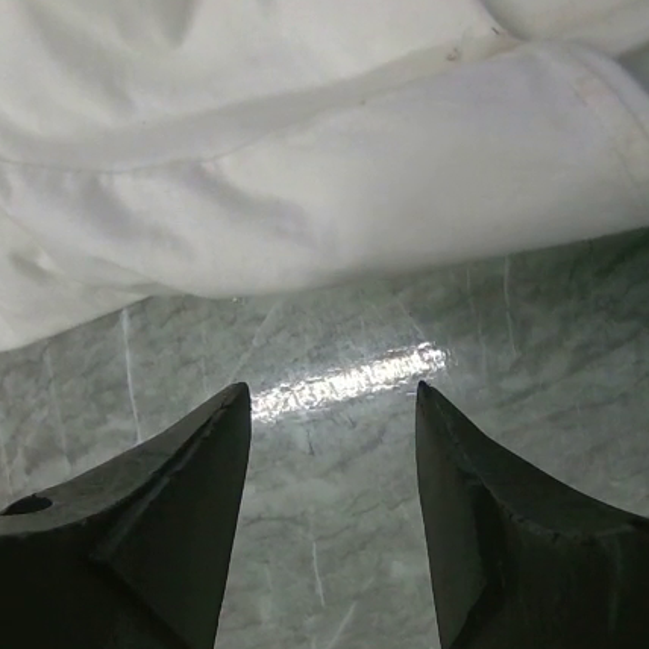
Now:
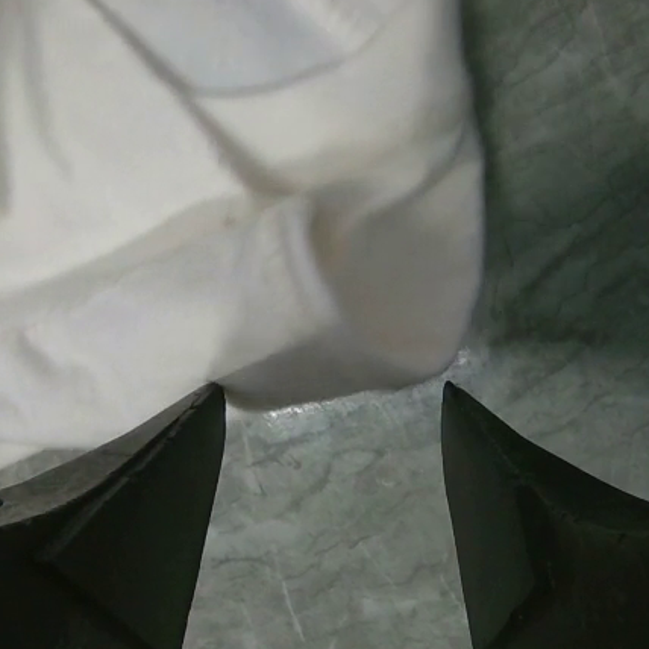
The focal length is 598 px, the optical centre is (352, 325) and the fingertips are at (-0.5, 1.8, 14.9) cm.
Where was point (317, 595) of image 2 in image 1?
[347, 556]
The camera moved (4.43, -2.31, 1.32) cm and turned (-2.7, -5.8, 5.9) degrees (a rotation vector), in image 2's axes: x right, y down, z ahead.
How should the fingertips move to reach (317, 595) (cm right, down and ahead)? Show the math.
In image 1: (347, 556)
Lens distortion: small
Corrected for the turn = (347, 556) rotated by (2.7, 5.8, -5.9) degrees = (429, 522)
Parallax in x = 429 − 317 = 112 px
Pixels from centre = 429 − 352 = 77 px
Depth = (focal length × move right − pixels from centre × move ahead) / parallax = (598 × 4.43 − 77 × 1.32) / 112 = (2649.14 − 101.64) / 112 = 2547.5 / 112 = 22.7 cm
Right of the camera = (x − centre x) × depth / focal length = (317 − 352) × 22.7 / 598 = -1.3 cm
Down from the camera = (y − centre y) × depth / focal length = (595 − 325) × 22.7 / 598 = 10.2 cm
Offset = (right, down, depth) − fingertips = (-1.3, 10.2, 22.7) − (-0.5, 1.8, 14.9) = (-0.8, 8.4, 7.8) cm
If I closed now, would that point be between the fingertips? no
